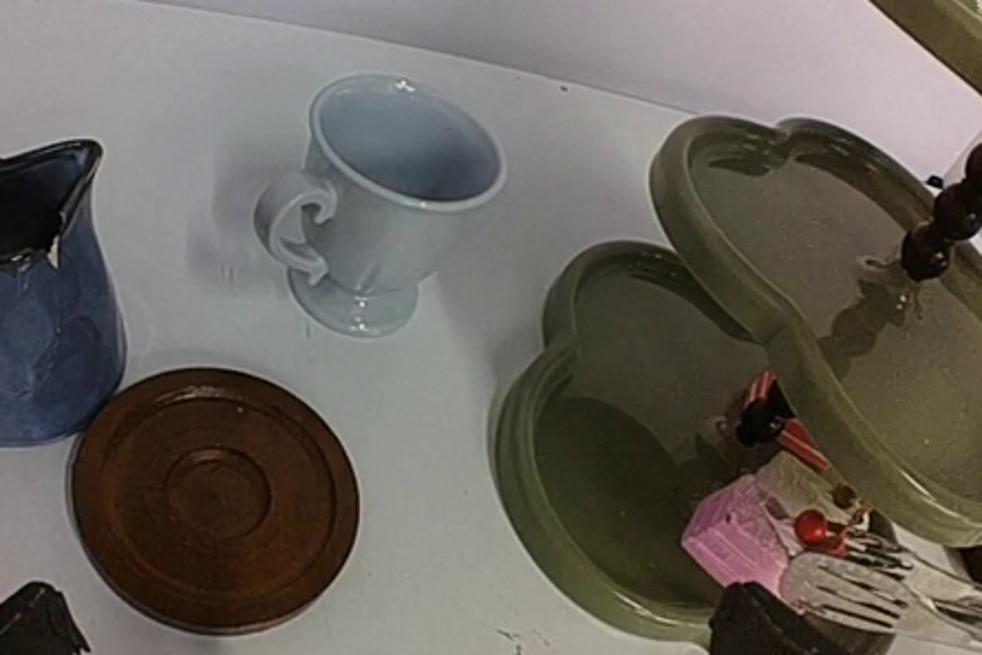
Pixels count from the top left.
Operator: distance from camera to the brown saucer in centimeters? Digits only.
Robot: 26.7
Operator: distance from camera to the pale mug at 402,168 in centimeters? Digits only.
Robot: 35.4
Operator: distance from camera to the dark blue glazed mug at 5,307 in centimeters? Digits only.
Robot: 22.5
